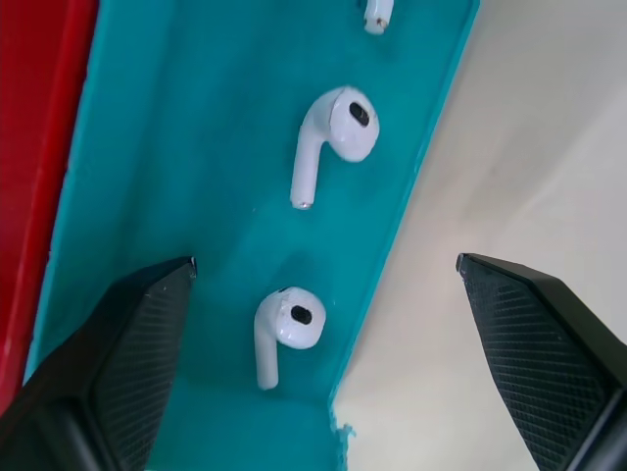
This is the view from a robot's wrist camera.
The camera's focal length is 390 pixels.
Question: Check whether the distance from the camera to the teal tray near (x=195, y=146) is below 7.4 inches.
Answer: yes

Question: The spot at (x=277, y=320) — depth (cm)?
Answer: Roughly 11.2 centimetres from the viewpoint.

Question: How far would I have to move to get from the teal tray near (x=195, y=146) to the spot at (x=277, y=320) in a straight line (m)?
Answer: 0.053 metres or so.

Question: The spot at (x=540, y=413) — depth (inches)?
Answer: Estimated at 2.8 inches.

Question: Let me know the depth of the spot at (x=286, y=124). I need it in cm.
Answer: That's 10.8 centimetres.

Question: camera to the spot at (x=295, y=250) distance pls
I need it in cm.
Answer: Its depth is about 12.0 centimetres.

